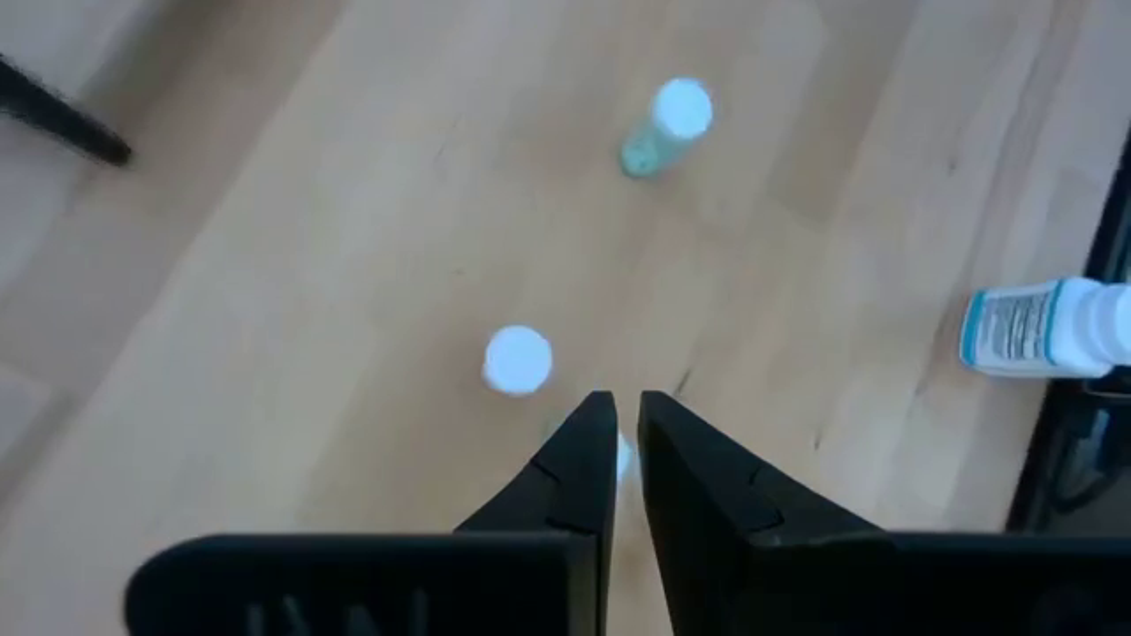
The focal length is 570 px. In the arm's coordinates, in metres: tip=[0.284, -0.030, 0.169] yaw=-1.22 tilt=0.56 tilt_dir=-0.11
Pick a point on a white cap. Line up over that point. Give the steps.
White cap: pixel (520, 355)
Spot straight below the gripper: (495, 413)
Offset right in the picture ≈ 0.001 m
Offset up in the picture ≈ 0.023 m
Picture right, in the arm's axes = (cos(yaw), sin(yaw)) = (cos(-1.22), sin(-1.22)) = (0.344, -0.939)
Picture up, in the arm's axes = (-sin(yaw), cos(yaw)) = (0.939, 0.344)
Move = offset right · picture right + offset up · picture up = 0.001 · (0.344, -0.939) + 0.023 · (0.939, 0.344) = (0.022, 0.007) m
New position = tip + move = (0.284, -0.030) + (0.022, 0.007) = (0.306, -0.023) m
Distance to move = √(0.022² + 0.007²) = 0.023 m
Lined up before the move (within 0.02 m)? 0.023 ≥ 0.02, so no
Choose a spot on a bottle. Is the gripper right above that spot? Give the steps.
Bottle: pixel (1047, 329)
Spot straight below the gripper: (495, 413)
Offset right in the picture ≈ 0.281 m
Offset up in the picture ≈ 0.041 m
Picture right, in the arm's axes = (cos(yaw), sin(yaw)) = (cos(-1.22), sin(-1.22)) = (0.344, -0.939)
Picture up, in the arm's axes = (-sin(yaw), cos(yaw)) = (0.939, 0.344)
Move = offset right · picture right + offset up · picture up = 0.281 · (0.344, -0.939) + 0.041 · (0.939, 0.344) = (0.135, -0.250) m
New position = tip + move = (0.284, -0.030) + (0.135, -0.250) = (0.419, -0.280) m
Distance to move = √(0.135² + (-0.250)²) = 0.284 m
Lined up (within 0.02 m)? 0.284 ≥ 0.02, so no
